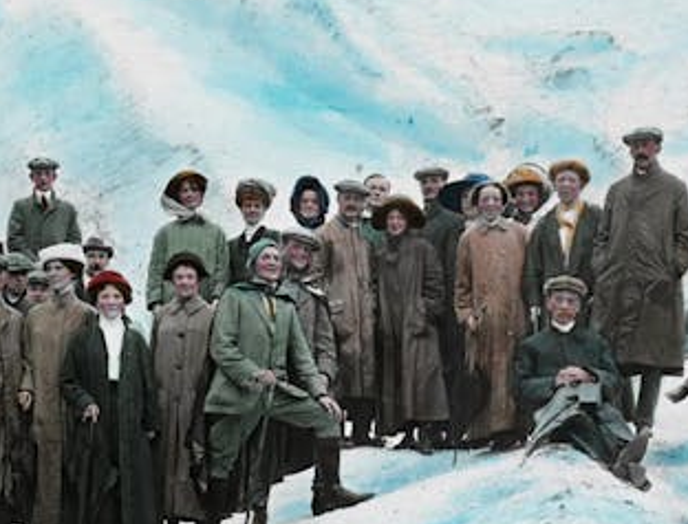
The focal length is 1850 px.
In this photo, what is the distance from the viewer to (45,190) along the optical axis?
10.3 meters

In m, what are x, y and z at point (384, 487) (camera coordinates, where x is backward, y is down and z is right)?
(-8.93, 1.09, 0.20)

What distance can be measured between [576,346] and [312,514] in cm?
150

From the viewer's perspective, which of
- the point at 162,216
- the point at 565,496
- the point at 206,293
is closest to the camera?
the point at 565,496

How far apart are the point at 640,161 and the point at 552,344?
1221 millimetres

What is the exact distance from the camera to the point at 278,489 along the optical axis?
31.5 feet

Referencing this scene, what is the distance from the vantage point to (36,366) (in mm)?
8851

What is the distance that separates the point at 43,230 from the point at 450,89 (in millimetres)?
3524

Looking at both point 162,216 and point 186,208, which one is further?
point 162,216

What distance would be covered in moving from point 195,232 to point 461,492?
223 centimetres

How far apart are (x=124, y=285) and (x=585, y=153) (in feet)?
14.3

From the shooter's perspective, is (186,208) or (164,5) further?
(164,5)

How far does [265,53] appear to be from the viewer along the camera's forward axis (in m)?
13.1

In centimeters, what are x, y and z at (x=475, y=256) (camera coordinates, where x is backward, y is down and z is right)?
(-931, -3, 66)

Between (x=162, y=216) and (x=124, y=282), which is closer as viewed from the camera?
(x=124, y=282)

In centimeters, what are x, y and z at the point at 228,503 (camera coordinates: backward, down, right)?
(-858, 112, -53)

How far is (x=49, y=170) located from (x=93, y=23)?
330 cm

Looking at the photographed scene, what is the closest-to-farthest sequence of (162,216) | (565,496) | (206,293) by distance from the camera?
1. (565,496)
2. (206,293)
3. (162,216)

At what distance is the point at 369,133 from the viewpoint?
12.6 meters

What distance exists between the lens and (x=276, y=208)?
12572 millimetres

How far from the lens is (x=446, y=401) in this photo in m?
9.38

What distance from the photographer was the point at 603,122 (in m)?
12.2

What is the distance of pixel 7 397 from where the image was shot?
346 inches
